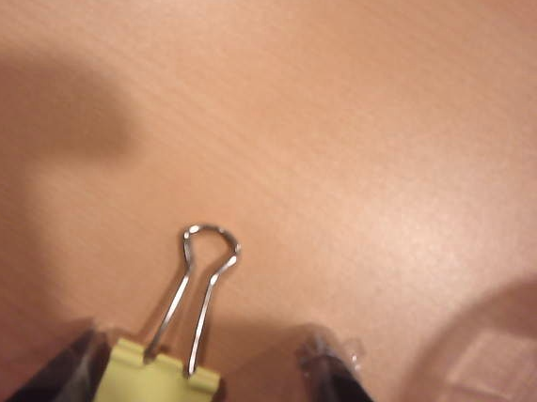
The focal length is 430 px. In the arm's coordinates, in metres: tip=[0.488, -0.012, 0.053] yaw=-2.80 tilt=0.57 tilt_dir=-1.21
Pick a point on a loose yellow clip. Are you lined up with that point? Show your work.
Loose yellow clip: pixel (165, 378)
Going straight down, the gripper lands at: (203, 345)
Offset right in the picture ~ -0.008 m
Offset up in the picture ~ -0.007 m
Picture right, in the arm's axes = (cos(yaw), sin(yaw)) = (cos(-2.80), sin(-2.80)) = (-0.942, -0.335)
Picture up, in the arm's axes = (-sin(yaw), cos(yaw)) = (0.335, -0.942)
Move = offset right * picture right + offset up * picture up = -0.008 * (-0.942, -0.335) + (-0.007) * (0.335, -0.942) = (0.005, 0.009) m
Target = tip + move = (0.488, -0.012) + (0.005, 0.009) = (0.493, -0.003) m
Length of the move = sqrt(0.005**2 + 0.009**2) = 0.010 m
Lined up (within 0.02 m)? 0.010 < 0.02, so yes
